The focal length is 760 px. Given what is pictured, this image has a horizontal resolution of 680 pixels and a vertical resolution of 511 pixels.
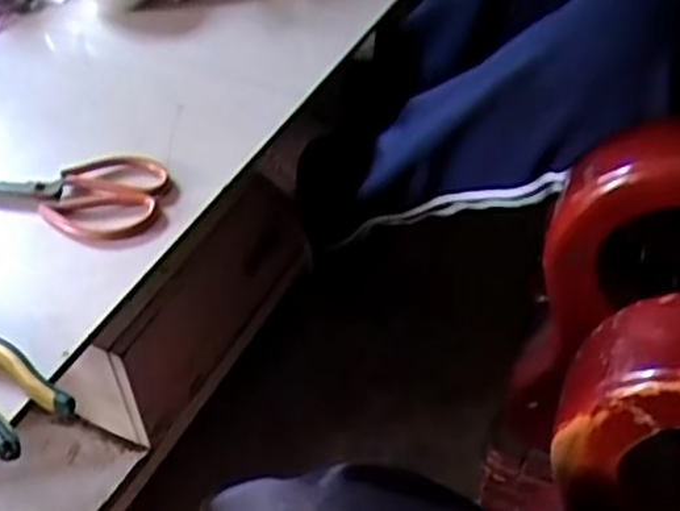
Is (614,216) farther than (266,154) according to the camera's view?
No

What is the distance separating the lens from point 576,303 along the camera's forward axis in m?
0.64

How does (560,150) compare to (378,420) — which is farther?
(378,420)

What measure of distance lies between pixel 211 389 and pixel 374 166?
1.143 ft

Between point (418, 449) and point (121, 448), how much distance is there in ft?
1.28

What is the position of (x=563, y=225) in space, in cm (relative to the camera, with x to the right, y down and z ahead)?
(17.3, -2.3, 59.4)

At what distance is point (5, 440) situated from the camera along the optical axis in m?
0.49

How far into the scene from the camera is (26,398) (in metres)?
0.53

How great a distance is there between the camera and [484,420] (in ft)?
3.14

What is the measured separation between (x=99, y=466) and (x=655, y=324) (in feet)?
2.17

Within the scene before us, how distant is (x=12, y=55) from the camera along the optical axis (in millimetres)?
984

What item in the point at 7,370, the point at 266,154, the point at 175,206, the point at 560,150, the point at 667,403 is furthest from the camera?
the point at 266,154

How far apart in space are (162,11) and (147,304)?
434mm

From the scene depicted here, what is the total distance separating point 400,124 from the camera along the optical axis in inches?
31.52

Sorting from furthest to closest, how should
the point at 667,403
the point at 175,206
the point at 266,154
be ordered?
the point at 266,154 → the point at 175,206 → the point at 667,403

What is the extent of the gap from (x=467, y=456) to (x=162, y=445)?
1.295 ft

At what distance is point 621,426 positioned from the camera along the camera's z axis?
1.512ft

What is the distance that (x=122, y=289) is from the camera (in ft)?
2.03

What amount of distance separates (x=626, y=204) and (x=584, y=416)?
16.4 cm

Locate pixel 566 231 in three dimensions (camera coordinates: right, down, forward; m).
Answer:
(0.173, -0.019, 0.588)

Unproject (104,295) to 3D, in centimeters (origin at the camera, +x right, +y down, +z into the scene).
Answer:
(-19.3, 3.3, 61.6)

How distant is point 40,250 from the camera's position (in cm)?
64.3

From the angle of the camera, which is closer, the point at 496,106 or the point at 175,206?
the point at 496,106
